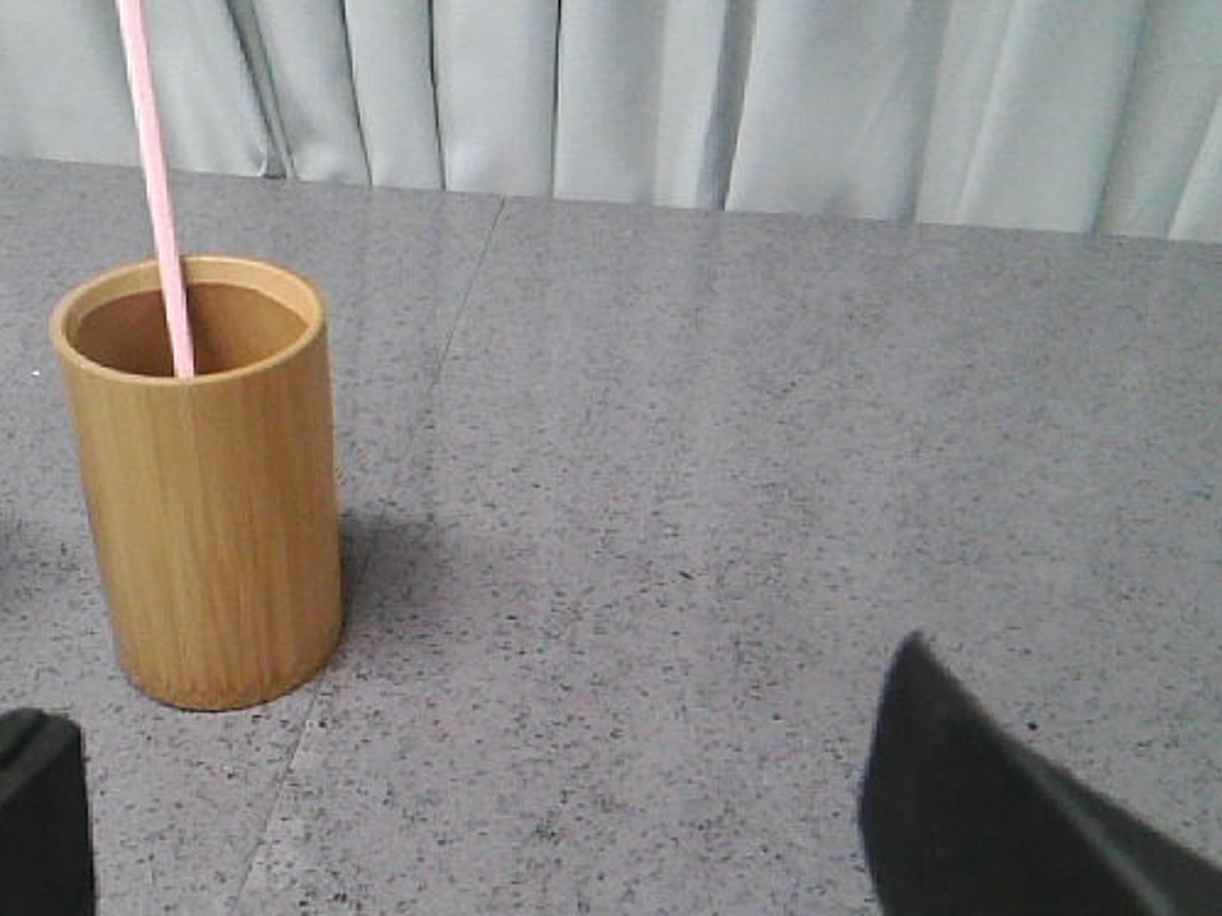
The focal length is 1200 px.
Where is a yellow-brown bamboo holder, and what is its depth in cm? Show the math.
Position in the image: (204, 486)
Edge pixels: (85, 494), (334, 471)
Size in the image = sqrt((334 - 85)^2 + (494 - 471)^2) = 250 px
Physical size: about 7.6 cm
Depth = focal length * physical size / size in the image = 1200 * 7.6 / 250 = 36.5 cm
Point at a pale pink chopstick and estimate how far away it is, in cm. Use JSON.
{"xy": [153, 165], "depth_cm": 37.1}
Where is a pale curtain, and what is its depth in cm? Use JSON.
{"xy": [650, 45], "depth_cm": 72.1}
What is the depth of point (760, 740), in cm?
39.6
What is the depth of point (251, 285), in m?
0.394
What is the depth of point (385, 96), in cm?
75.5
